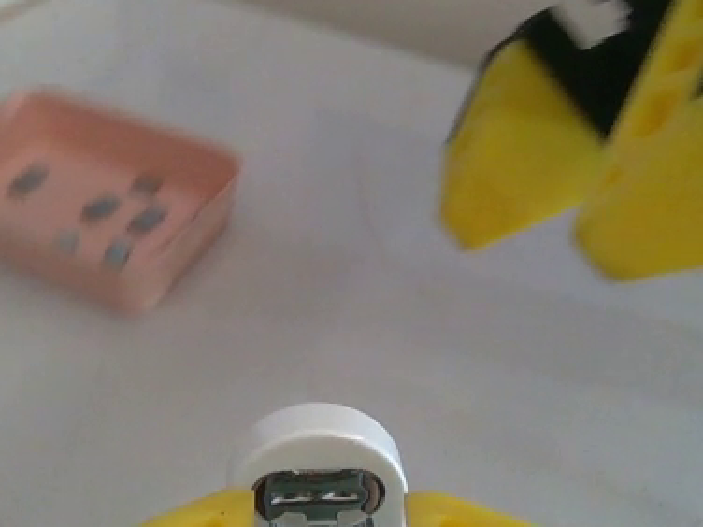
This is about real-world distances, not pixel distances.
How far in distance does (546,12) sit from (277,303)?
0.260 meters

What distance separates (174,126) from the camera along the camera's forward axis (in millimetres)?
570

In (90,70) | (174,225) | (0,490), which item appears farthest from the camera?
(90,70)

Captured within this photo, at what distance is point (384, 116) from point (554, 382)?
0.941 ft

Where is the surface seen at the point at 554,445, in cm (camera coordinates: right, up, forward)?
(10.6, -9.5, 38.8)

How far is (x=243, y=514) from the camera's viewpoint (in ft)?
0.271

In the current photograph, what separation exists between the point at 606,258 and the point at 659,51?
4.1 centimetres

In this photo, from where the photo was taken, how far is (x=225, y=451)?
36.0cm

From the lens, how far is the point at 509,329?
448 mm

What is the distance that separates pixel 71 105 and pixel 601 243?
446 mm

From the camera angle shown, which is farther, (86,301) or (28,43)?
(28,43)

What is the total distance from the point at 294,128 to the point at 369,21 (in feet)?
0.791

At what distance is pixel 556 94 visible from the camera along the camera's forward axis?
0.226 metres

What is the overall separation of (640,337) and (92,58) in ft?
1.621

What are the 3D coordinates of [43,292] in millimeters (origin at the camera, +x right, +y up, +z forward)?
(-180, -17, 422)

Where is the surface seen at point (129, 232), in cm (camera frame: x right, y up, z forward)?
(-14.3, 2.0, 46.8)

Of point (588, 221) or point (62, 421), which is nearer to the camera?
point (588, 221)

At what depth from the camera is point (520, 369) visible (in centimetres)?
42.5

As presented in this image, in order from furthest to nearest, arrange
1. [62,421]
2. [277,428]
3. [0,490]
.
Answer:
1. [62,421]
2. [0,490]
3. [277,428]

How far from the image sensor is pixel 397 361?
418 mm

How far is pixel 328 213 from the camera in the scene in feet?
1.673

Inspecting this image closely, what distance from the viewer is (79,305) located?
1.373 feet
